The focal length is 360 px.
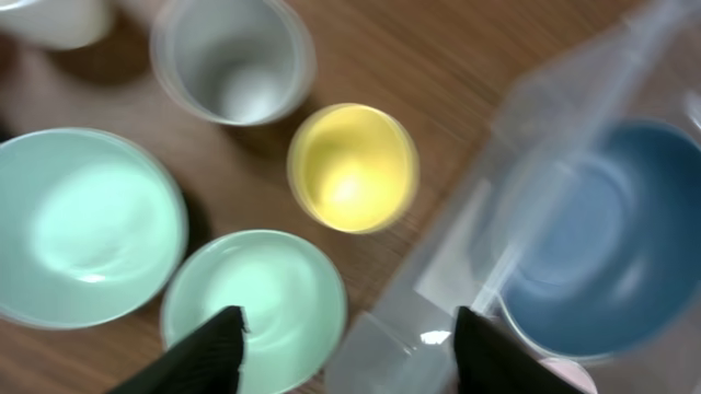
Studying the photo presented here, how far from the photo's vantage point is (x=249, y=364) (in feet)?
0.91

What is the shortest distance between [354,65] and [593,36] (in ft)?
0.86

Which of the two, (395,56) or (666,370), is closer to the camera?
(395,56)

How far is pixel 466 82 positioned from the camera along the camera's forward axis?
32.8 cm

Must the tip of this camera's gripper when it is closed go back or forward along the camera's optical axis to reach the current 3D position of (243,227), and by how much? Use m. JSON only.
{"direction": "forward", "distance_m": 0.186}

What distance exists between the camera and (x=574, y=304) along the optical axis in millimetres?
346

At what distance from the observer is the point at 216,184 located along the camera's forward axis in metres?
0.28

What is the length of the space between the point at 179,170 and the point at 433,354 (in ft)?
0.89

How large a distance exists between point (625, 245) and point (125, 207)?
446 mm

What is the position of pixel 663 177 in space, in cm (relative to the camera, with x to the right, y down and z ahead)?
(28.3, -1.8, 31.9)

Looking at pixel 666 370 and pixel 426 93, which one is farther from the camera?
pixel 666 370

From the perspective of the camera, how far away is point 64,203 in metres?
0.25

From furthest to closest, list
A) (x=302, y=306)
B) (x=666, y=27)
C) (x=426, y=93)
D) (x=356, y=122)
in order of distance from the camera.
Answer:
(x=666, y=27) → (x=426, y=93) → (x=302, y=306) → (x=356, y=122)

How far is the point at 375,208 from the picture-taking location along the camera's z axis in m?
0.23

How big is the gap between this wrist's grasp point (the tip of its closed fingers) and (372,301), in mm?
225

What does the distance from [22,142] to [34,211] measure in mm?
64

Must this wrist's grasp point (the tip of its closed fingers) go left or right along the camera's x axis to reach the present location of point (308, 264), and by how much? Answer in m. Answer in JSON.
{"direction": "left", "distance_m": 0.034}

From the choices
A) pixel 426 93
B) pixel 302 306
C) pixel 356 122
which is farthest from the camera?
pixel 426 93

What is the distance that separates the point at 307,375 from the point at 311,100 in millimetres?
212

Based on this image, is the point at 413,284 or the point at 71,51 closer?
the point at 71,51

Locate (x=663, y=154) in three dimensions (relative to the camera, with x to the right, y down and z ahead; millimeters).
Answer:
(277, -38, 313)

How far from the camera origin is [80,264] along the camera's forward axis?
25.1cm

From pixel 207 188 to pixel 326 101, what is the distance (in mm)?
118

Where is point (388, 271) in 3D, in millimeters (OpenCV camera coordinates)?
(32, 66, 315)

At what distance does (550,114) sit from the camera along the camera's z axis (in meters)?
0.35

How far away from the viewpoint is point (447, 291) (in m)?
0.33

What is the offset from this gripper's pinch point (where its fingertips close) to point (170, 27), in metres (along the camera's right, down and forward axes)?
(-0.098, -0.127, 0.098)
